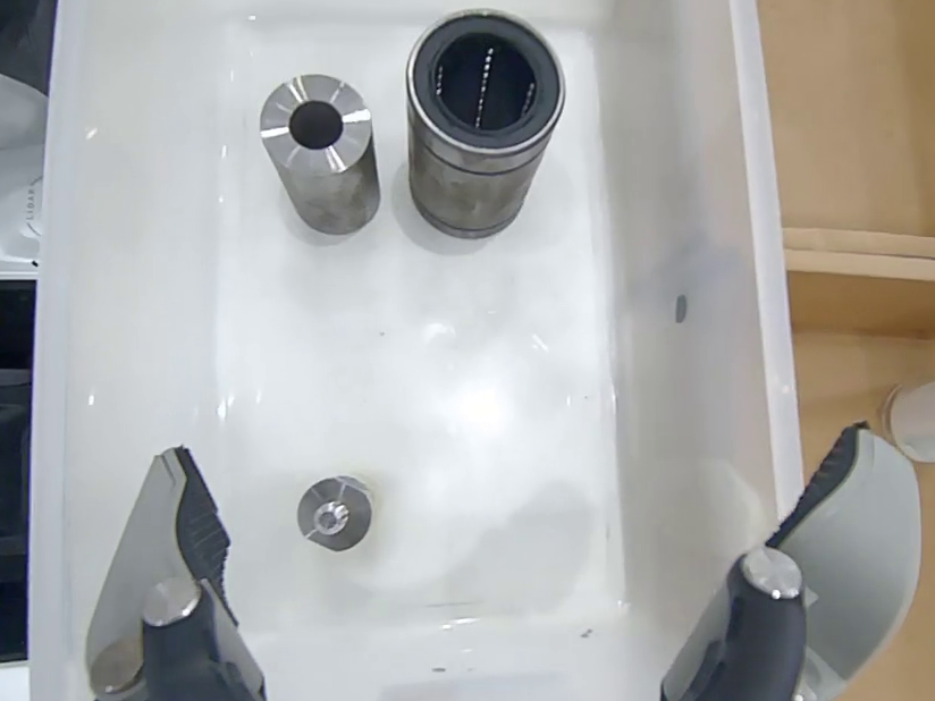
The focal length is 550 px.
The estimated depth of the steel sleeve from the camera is 18.5 cm.
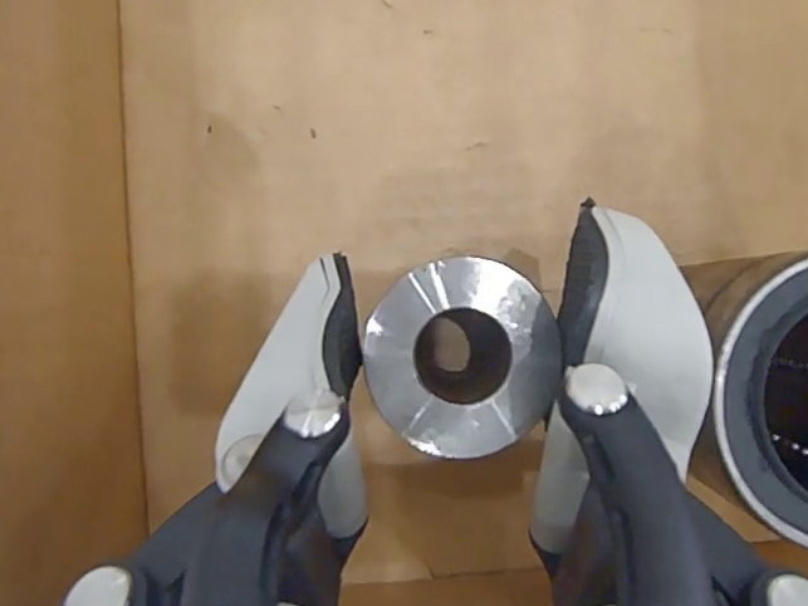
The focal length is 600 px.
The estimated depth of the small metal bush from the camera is 11.0 cm.
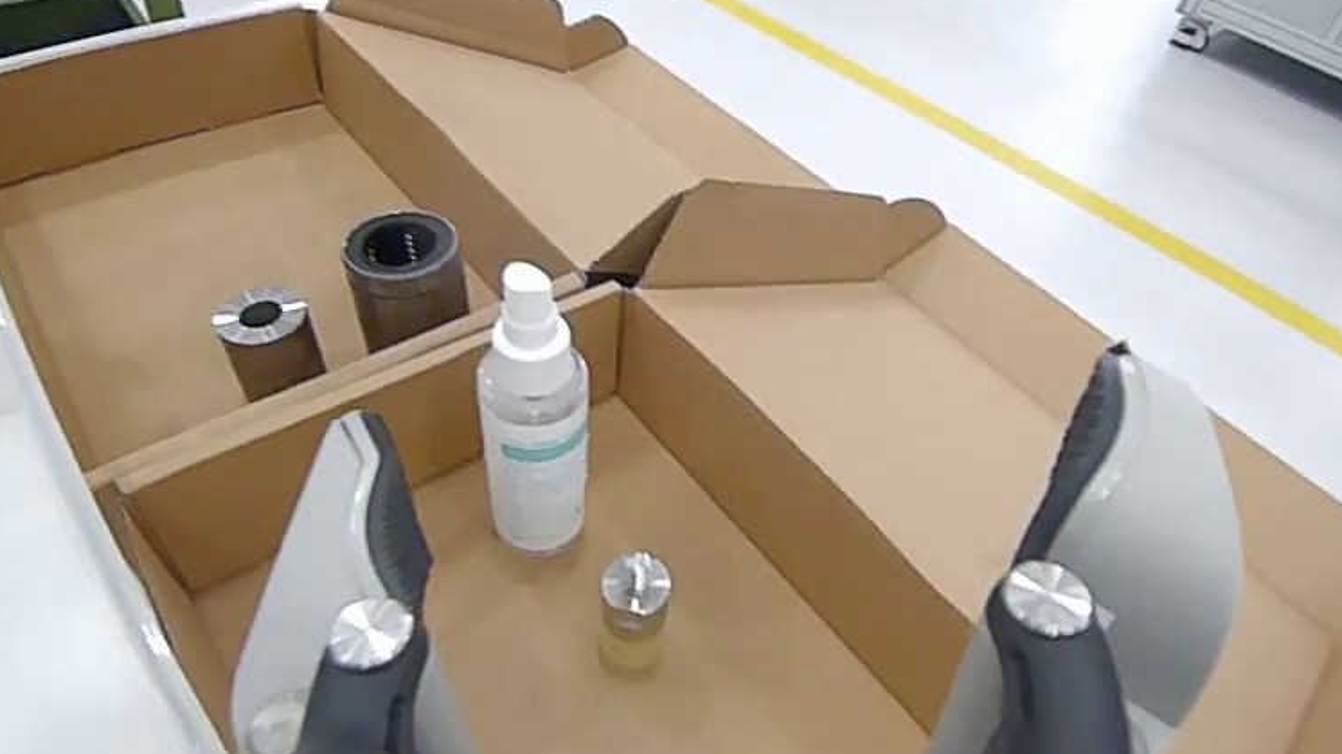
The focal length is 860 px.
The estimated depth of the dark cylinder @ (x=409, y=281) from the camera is 37.7 cm.
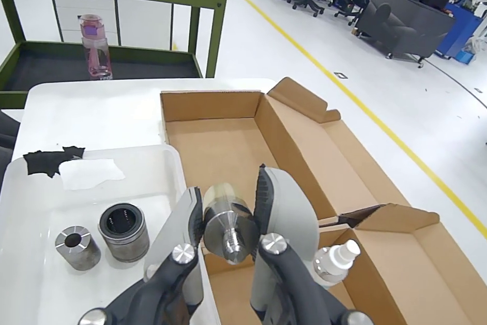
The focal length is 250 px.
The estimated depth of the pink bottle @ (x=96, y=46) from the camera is 75.4 cm.
